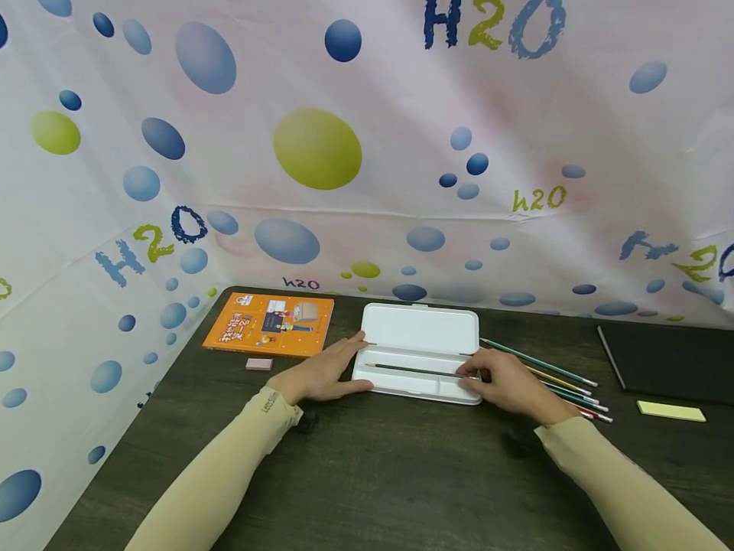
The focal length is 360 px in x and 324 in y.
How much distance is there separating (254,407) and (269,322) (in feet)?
0.819

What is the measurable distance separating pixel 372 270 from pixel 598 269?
363mm

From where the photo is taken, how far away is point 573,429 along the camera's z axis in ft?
1.437

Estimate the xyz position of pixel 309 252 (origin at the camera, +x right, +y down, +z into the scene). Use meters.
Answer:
(-0.108, -0.047, 0.662)

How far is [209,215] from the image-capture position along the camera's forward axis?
0.619 metres

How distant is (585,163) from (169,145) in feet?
1.872

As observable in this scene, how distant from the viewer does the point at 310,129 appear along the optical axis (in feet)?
1.509

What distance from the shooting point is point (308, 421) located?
52.6 centimetres

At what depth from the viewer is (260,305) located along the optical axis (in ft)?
2.368

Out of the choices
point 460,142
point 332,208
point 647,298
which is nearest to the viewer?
point 460,142

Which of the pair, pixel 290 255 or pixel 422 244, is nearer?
pixel 422 244

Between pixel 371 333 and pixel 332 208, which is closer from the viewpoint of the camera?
pixel 332 208

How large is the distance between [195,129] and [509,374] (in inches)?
22.70

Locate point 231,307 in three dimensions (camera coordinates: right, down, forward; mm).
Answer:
(-279, 74, 716)

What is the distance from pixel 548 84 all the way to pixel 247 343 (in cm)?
60.3

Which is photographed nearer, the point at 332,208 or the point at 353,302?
the point at 332,208

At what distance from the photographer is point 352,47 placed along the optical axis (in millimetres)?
369

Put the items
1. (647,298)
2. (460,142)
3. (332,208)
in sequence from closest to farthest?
(460,142)
(332,208)
(647,298)

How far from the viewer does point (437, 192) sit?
50.3 cm

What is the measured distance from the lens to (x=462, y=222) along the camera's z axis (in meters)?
0.547

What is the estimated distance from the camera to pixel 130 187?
534mm

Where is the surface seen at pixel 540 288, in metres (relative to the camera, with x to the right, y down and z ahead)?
(0.296, 0.024, 0.653)

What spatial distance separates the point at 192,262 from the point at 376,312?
1.237 ft
